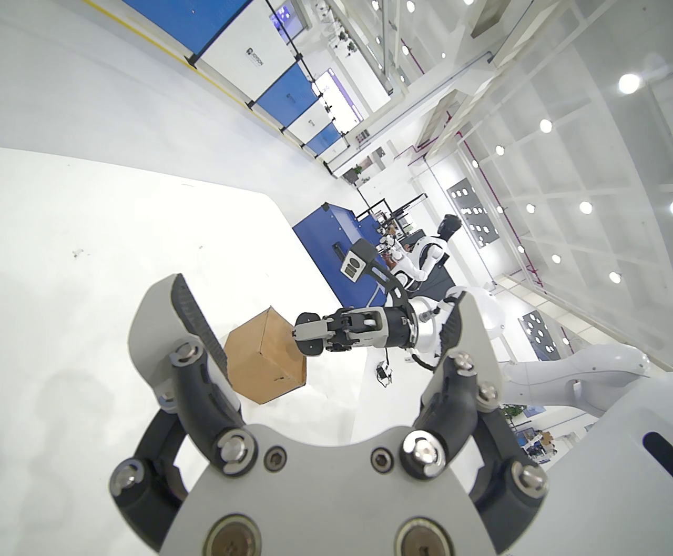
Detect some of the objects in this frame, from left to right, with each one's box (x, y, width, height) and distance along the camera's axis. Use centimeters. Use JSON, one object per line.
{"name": "white partition panel", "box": [201, 0, 94, 100], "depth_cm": 308.5}
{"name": "brown cardboard box", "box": [225, 307, 82, 97], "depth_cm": 29.1}
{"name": "blue partition panel", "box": [257, 63, 60, 64], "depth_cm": 419.4}
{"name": "display screen", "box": [270, 3, 33, 40], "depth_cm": 400.0}
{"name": "white partition panel", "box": [288, 100, 43, 43], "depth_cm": 505.0}
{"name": "blue partition panel", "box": [307, 123, 34, 32], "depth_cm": 570.3}
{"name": "display screen", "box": [312, 68, 51, 65], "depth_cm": 570.4}
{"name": "white partition panel", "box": [320, 138, 28, 25], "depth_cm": 612.3}
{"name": "white humanoid robot", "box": [381, 214, 81, 78], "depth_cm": 241.0}

